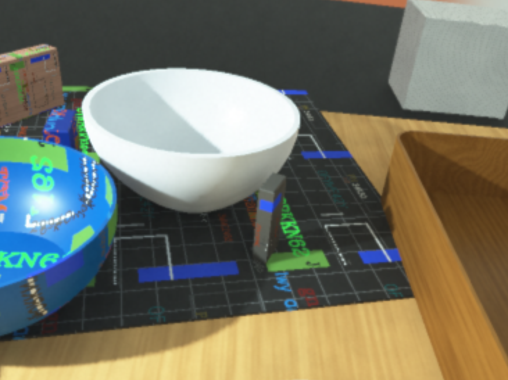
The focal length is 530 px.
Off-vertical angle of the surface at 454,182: 0 degrees
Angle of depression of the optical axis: 32 degrees
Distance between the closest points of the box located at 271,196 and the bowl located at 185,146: 7mm
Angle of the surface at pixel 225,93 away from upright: 12 degrees
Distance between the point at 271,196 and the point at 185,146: 150mm
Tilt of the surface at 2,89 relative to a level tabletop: 90 degrees
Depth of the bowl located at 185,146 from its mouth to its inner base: 71mm
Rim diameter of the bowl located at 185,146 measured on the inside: 145mm
